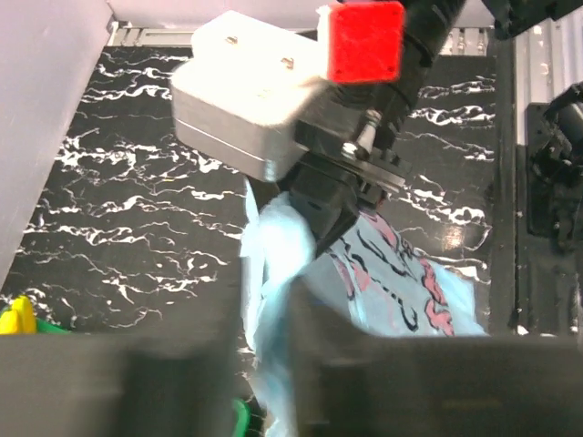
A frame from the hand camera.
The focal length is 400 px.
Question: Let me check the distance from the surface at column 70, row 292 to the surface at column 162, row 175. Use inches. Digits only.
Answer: 9.0

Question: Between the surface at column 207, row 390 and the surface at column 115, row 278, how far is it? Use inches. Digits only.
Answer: 22.2

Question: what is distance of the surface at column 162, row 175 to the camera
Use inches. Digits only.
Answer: 24.7

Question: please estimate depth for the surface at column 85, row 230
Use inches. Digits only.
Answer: 23.9

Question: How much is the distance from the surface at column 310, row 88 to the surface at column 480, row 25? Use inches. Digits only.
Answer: 27.4

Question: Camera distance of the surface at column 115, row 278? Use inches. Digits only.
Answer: 22.5

